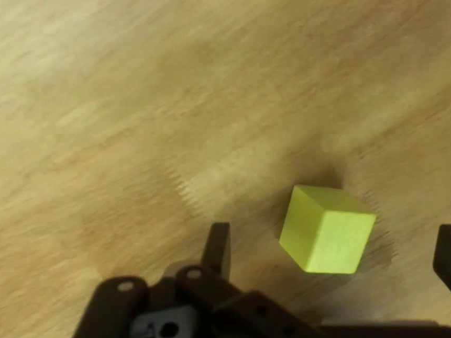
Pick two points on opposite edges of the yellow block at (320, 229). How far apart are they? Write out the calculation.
True size ≈ 4.2 cm
Edge pixels: (284, 220), (367, 242)
Size in pixels = √((367 - 284)² + (242 - 220)²) = 86 px
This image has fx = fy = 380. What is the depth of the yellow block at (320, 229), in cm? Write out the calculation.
Distance = focal length × true size / size in pixels = 380 × 4.2 / 86 = 18.6 cm
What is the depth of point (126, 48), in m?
0.151
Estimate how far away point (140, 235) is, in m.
0.185
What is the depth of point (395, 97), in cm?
18.9
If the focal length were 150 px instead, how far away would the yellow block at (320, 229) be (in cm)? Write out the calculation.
Distance = focal length × true size / size in pixels = 150 × 4.2 / 86 = 7.3 cm
